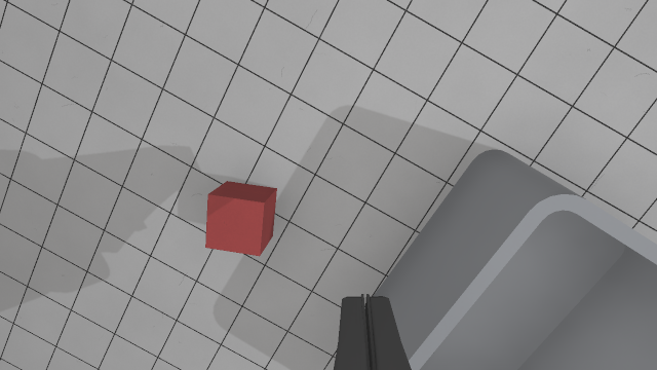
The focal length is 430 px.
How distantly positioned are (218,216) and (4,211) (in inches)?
5.50

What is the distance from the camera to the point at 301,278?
233 millimetres

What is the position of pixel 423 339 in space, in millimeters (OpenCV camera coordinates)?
(32, 53, 146)

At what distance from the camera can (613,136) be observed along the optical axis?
0.198 meters

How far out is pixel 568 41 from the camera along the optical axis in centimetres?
19.0

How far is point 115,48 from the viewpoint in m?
0.214

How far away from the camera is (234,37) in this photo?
20.6 centimetres

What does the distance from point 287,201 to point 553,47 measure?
0.473ft

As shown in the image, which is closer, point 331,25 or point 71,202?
point 331,25

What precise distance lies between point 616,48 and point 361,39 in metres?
0.112

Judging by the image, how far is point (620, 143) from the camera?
0.650 feet

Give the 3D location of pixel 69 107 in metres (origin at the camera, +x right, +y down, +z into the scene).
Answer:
(-0.136, -0.041, 0.224)

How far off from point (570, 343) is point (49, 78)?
292mm

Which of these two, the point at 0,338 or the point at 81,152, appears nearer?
the point at 81,152

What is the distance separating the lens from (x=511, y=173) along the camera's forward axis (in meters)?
0.162

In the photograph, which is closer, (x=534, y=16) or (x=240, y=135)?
(x=534, y=16)

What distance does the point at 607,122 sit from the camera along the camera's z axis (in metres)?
0.197
